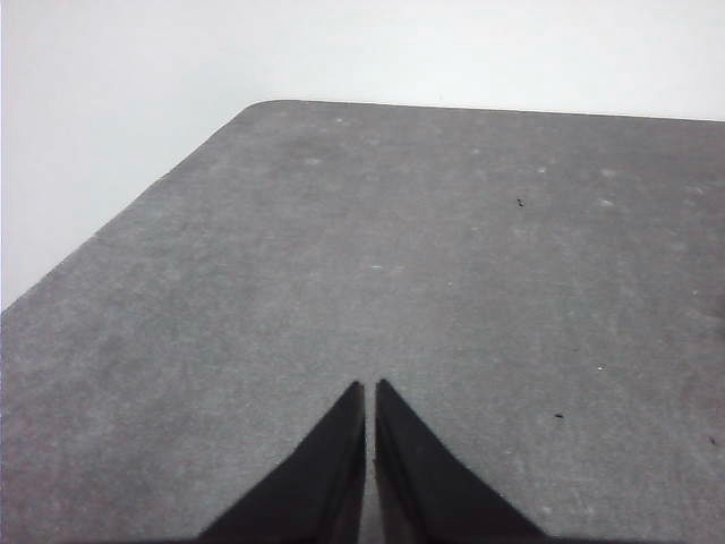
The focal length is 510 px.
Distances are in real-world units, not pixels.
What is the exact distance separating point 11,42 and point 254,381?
0.707 metres

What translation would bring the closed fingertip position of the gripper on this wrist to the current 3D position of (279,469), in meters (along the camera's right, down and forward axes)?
(-0.016, 0.002, -0.040)

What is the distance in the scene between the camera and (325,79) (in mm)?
691

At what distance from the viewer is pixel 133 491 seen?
0.228m

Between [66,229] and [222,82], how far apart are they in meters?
0.376

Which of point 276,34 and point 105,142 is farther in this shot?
point 105,142

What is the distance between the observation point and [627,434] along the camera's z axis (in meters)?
0.254

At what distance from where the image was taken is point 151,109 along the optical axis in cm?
73.5

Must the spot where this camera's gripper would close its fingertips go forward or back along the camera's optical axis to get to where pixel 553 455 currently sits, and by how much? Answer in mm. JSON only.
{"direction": "forward", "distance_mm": 121}

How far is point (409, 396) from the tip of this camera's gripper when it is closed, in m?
0.156

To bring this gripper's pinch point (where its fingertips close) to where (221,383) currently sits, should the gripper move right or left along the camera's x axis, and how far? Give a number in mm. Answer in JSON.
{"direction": "left", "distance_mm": 82}

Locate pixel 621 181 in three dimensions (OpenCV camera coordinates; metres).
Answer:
(0.241, -0.088, 0.499)

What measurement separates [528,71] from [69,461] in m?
0.637

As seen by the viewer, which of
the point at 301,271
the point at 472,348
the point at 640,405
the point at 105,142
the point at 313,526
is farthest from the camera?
the point at 105,142

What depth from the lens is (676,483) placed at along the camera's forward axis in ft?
0.761

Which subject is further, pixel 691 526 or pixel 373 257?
pixel 373 257

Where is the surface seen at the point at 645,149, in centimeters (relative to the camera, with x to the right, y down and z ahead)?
(30.3, -13.7, 57.2)

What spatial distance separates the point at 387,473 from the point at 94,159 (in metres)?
0.829

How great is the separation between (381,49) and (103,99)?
0.401m

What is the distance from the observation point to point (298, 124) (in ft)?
2.111

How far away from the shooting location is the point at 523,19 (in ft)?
2.055

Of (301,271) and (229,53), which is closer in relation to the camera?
(301,271)

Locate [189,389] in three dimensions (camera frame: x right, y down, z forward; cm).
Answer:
(-9.7, 6.3, 27.7)

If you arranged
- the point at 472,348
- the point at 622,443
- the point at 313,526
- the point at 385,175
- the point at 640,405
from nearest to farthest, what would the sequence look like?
the point at 313,526 → the point at 622,443 → the point at 640,405 → the point at 472,348 → the point at 385,175

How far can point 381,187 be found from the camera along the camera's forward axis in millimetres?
487

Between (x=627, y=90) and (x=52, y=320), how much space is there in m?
0.671

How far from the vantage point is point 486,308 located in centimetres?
33.5
